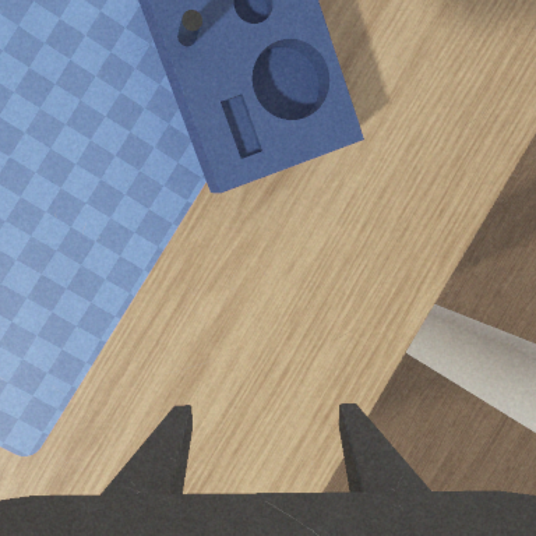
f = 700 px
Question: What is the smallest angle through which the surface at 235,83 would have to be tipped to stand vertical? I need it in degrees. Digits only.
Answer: 90

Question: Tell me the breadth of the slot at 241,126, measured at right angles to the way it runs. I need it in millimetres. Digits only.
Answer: 16

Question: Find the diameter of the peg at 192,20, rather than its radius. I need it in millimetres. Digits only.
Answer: 12

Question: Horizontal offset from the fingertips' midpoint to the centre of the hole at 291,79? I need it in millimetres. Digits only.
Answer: 149

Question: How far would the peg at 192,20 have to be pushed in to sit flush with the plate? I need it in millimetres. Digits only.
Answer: 46

